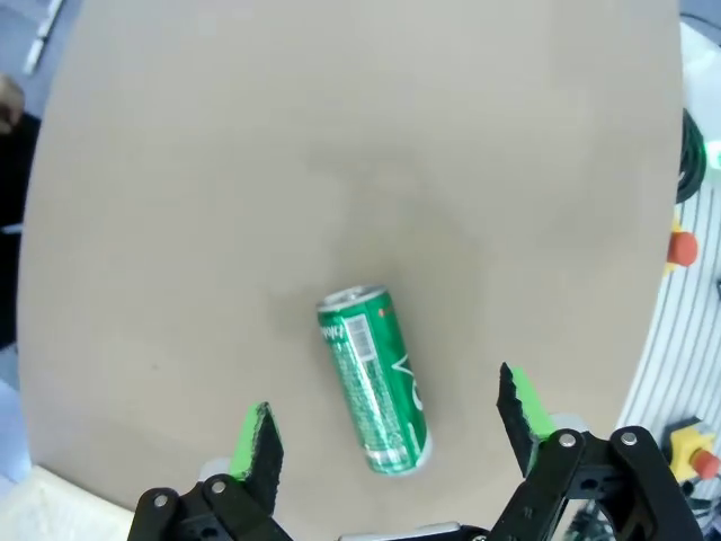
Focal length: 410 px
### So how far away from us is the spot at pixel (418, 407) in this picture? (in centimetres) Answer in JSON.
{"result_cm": 27.2}

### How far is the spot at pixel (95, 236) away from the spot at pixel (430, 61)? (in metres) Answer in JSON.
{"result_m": 0.314}

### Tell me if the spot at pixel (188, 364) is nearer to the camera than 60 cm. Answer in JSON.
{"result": true}

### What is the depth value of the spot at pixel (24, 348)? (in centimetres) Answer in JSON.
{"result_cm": 31.3}

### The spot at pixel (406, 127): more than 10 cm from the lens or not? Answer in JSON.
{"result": true}

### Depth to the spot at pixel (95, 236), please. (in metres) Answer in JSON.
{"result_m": 0.301}

